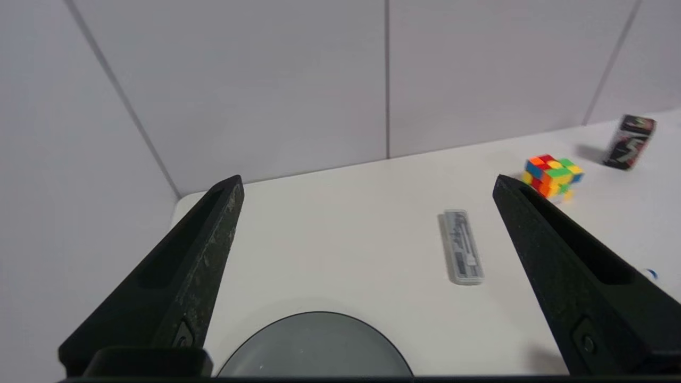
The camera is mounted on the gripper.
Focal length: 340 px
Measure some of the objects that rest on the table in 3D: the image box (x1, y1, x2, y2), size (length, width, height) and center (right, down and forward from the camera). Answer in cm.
gray round plate: [218, 312, 412, 377]; [20.2, 6.8, 2.2]; [-2.8, 17.9, 39.5] cm

